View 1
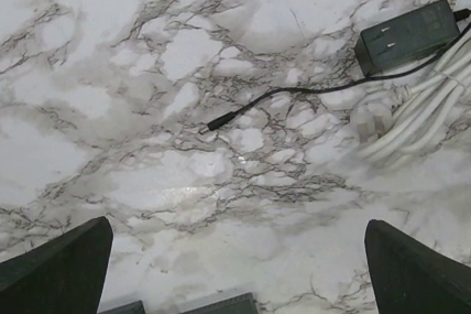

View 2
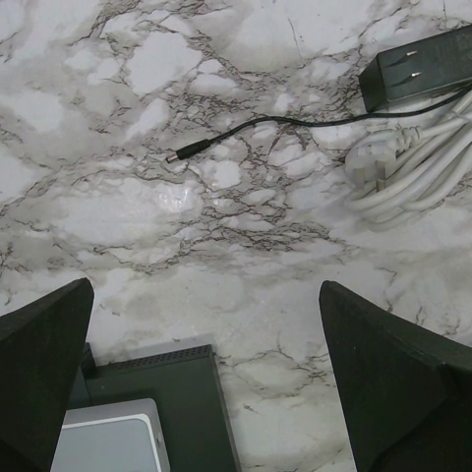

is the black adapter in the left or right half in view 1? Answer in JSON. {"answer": "right"}
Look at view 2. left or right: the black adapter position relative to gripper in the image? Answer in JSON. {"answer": "right"}
